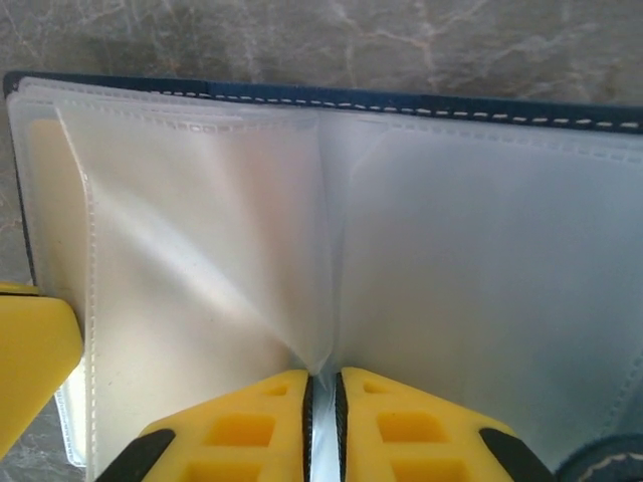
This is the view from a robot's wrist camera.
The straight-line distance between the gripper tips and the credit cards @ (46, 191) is 3 in.
